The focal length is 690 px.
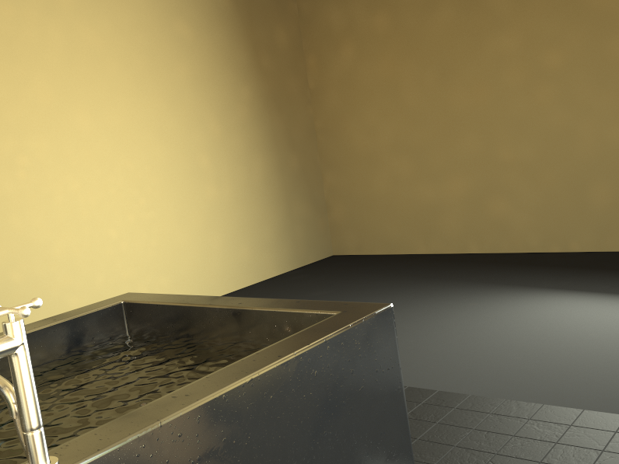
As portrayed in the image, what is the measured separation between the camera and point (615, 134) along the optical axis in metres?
5.22

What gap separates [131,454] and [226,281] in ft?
15.8

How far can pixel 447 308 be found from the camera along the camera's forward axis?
4.45 metres

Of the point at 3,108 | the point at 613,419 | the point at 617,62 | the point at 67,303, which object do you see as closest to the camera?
the point at 613,419

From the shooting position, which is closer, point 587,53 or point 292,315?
point 292,315

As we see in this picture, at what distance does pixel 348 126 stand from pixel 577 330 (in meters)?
3.53

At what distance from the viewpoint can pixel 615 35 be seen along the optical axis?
5080 millimetres

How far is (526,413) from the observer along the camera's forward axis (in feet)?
9.03

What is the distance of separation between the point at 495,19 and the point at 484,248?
1.91 metres

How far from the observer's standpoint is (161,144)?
17.7 feet

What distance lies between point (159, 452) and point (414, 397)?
2.08 meters

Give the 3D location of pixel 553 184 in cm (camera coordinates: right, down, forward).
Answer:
(194, -38, 557)

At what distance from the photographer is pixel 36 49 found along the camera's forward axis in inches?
180

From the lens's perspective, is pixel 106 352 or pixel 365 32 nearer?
pixel 106 352

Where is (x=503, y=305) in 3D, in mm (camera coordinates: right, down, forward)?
(1200, 451, 4338)

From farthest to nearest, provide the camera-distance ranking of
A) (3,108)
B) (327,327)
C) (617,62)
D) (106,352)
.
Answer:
(617,62)
(3,108)
(106,352)
(327,327)

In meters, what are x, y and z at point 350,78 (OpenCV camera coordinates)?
(0.39, -1.46, 6.55)

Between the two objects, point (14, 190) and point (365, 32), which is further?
point (365, 32)

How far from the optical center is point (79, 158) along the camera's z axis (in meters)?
4.82

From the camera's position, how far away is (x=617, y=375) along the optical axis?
9.84ft

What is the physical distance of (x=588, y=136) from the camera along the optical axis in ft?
17.5

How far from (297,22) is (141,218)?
275 centimetres

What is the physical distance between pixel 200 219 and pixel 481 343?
9.19 ft
